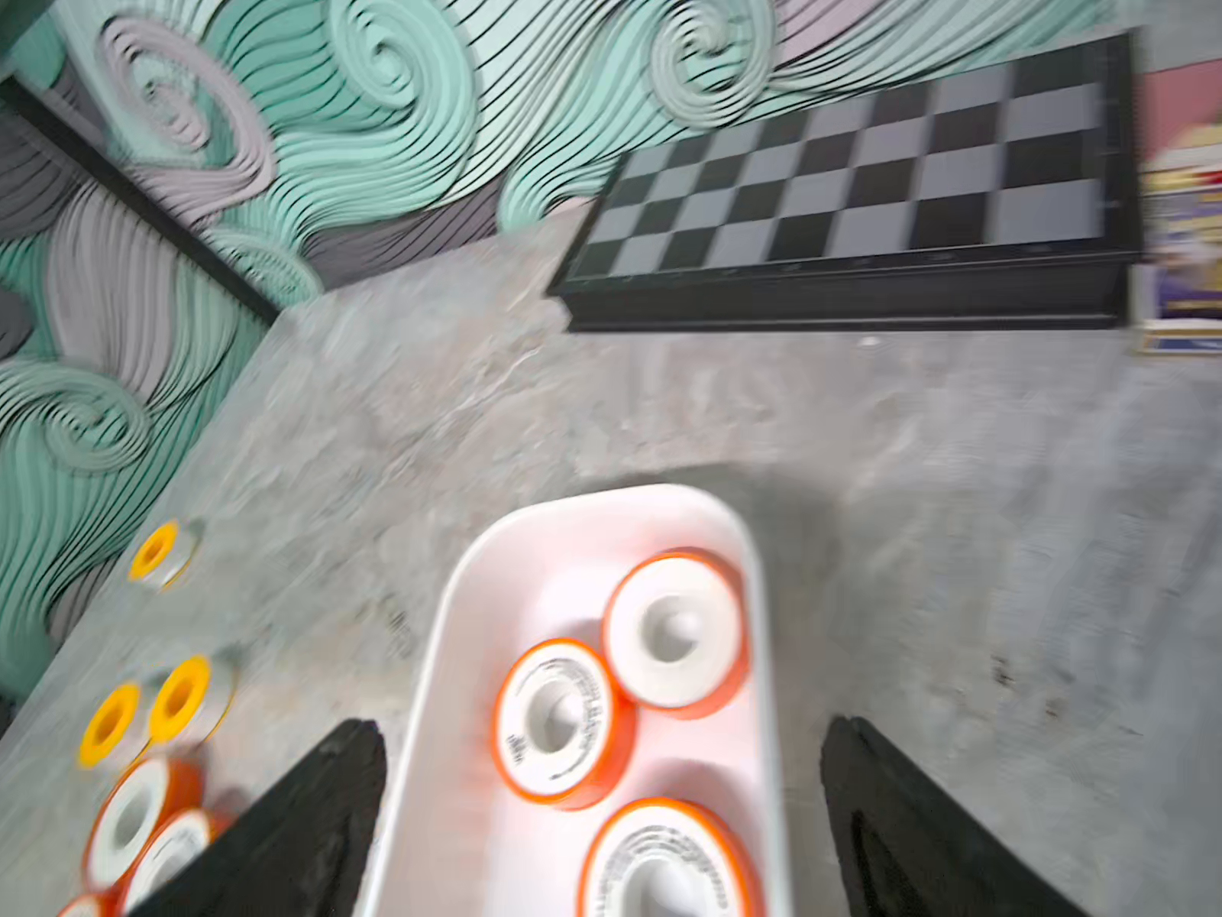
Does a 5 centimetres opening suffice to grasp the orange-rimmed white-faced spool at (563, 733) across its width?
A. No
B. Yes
A
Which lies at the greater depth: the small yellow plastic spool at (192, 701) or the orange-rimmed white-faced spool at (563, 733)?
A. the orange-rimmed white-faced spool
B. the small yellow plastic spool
B
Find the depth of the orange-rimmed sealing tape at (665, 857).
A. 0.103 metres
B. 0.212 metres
B
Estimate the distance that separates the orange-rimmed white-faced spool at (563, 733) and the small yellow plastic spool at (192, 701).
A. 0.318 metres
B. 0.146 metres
A
